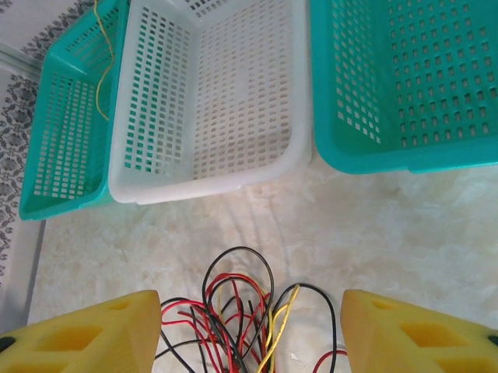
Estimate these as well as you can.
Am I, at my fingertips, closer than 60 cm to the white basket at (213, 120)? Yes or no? Yes
